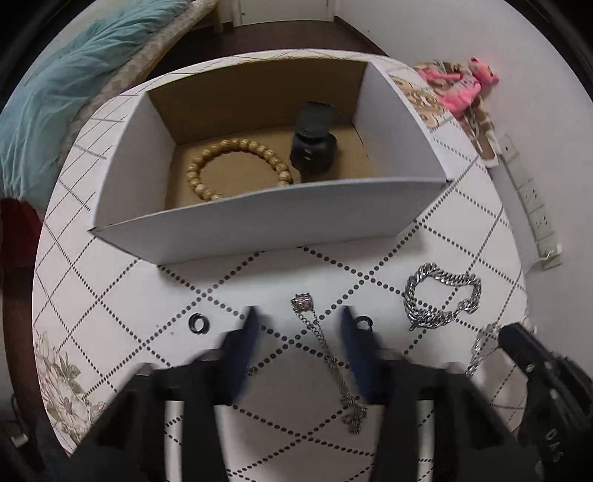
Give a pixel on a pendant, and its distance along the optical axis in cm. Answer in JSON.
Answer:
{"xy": [322, 349], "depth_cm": 13.1}

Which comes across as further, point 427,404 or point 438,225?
point 438,225

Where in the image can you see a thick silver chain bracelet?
(441, 300)

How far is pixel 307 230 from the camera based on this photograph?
4.87 inches

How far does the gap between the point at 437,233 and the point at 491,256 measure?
0.221ft

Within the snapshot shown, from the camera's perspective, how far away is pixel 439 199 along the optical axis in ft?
0.54

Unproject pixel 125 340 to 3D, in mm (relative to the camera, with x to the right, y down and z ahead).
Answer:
(-131, 67, 126)

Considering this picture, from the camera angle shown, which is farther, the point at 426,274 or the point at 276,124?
the point at 276,124

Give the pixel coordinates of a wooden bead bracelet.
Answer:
[237, 169]

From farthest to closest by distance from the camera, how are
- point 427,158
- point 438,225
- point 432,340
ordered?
1. point 438,225
2. point 432,340
3. point 427,158

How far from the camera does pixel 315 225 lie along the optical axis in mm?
119

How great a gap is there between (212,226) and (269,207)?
1.16 inches

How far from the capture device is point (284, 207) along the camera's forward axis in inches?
3.71

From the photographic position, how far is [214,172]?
0.17 metres

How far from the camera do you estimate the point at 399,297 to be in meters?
0.14

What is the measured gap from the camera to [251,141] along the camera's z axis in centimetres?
17.3

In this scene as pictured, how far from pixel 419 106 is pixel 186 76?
0.25m

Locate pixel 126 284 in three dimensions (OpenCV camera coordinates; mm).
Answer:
(-134, 25, 139)

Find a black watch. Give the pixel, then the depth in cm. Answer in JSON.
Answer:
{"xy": [313, 143], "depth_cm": 11.3}

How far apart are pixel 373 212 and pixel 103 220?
5.63 inches

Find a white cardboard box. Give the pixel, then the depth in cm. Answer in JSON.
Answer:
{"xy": [259, 219], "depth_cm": 10.1}

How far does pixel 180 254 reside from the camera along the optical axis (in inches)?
5.14
